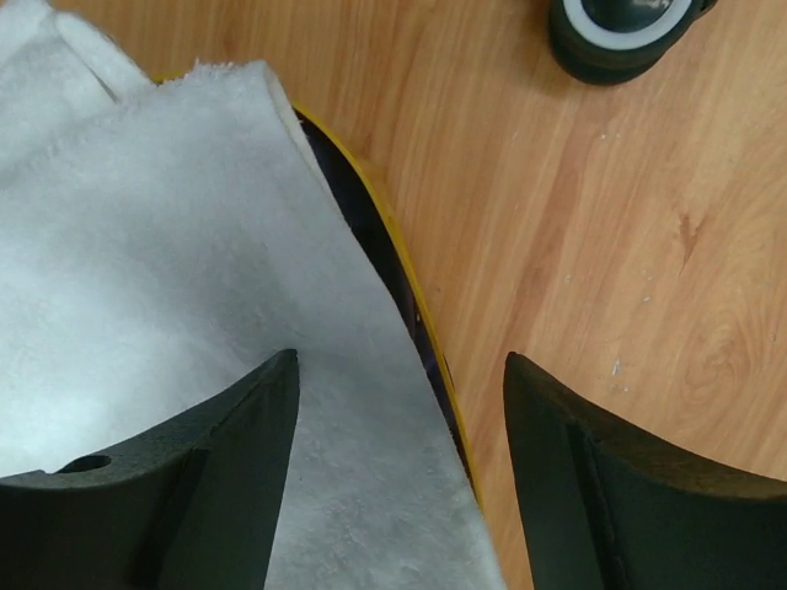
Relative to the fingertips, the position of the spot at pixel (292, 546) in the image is lower.
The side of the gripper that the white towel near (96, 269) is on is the left.
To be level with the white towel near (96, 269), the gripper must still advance 0.4 inches.
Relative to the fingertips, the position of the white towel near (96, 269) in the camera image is higher.
